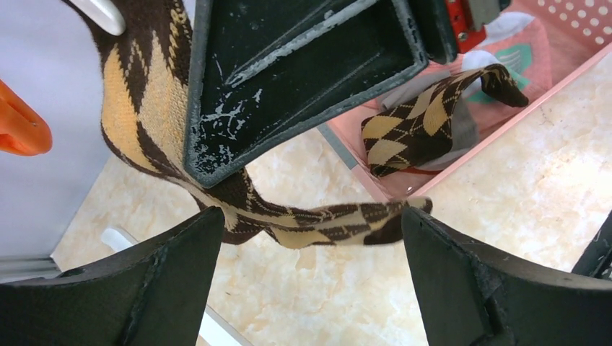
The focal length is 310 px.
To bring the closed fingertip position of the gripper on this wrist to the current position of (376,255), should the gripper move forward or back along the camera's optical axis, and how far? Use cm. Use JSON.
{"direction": "forward", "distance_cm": 23.6}

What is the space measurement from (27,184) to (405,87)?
657 mm

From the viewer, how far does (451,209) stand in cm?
36.4

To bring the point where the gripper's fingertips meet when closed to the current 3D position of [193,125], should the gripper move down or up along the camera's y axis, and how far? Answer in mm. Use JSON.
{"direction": "up", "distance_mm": 34}

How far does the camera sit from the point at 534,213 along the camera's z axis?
1.088 feet

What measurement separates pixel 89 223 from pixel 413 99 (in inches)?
24.65

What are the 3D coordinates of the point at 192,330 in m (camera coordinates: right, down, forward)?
(-0.043, 0.057, 0.112)

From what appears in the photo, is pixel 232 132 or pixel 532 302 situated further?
pixel 232 132

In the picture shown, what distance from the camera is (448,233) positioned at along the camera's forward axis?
0.106 meters

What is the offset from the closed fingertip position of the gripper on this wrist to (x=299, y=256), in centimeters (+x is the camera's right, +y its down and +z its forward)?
(-1.6, 9.5, 27.4)

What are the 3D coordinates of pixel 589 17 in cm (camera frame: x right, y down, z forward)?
(28.4, -15.9, 31.5)

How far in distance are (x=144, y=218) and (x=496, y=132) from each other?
54.5 centimetres

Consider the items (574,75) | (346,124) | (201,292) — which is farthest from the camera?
(346,124)

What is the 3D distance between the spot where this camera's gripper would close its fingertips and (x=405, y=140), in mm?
237

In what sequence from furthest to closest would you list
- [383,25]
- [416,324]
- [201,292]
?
[416,324] → [201,292] → [383,25]

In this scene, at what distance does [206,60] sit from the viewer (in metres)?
0.086

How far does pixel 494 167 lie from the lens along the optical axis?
0.355 m

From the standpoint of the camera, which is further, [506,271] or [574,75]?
[574,75]

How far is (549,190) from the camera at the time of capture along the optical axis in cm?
33.0

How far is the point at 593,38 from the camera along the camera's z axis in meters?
0.323

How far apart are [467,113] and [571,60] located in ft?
0.427

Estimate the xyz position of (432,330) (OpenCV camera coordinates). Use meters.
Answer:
(0.043, 0.056, 0.110)

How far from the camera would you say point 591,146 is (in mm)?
324

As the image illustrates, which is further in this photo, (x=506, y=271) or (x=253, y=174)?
(x=253, y=174)

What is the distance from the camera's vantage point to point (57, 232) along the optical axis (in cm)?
63.1

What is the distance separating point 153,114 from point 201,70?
3.5 centimetres

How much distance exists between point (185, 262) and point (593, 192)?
0.393 metres
